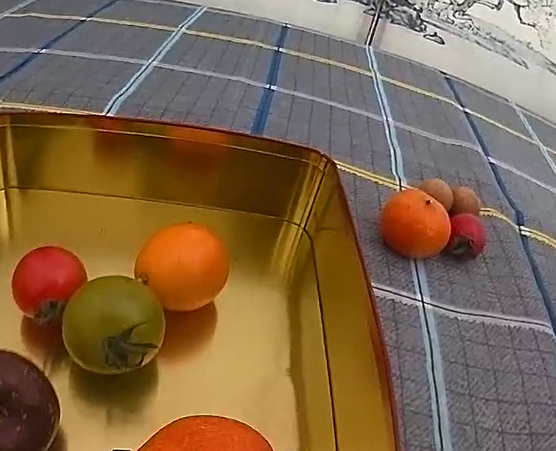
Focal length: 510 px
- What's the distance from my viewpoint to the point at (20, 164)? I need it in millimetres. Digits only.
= 237
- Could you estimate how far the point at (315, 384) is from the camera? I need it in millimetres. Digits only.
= 203
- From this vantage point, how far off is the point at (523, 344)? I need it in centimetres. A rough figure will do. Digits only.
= 26
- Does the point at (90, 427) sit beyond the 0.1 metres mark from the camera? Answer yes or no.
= Yes.
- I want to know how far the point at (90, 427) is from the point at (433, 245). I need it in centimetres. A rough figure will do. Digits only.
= 20
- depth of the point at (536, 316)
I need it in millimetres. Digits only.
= 281
